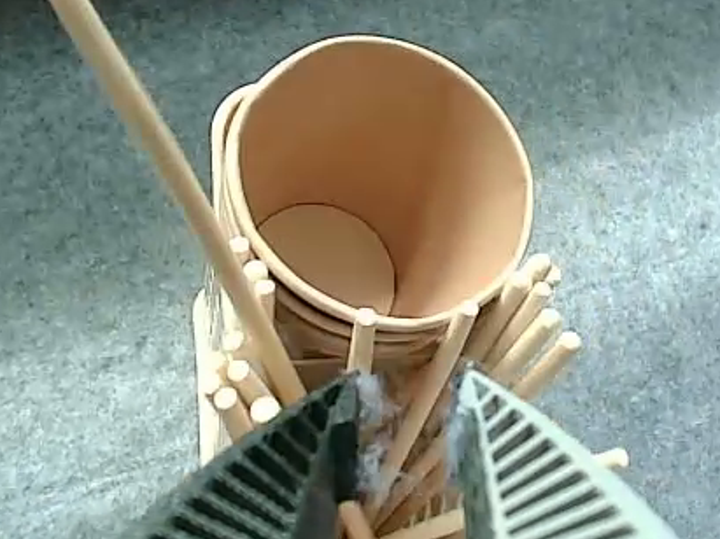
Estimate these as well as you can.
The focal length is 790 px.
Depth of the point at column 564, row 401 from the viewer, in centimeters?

39.2 centimeters.

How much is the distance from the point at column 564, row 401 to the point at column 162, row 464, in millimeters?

195 millimeters.

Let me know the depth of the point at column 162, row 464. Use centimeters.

35.0 centimeters.

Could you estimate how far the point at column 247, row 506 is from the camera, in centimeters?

10.2 centimeters.

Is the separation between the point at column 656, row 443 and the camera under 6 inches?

No.

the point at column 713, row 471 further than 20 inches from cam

No.

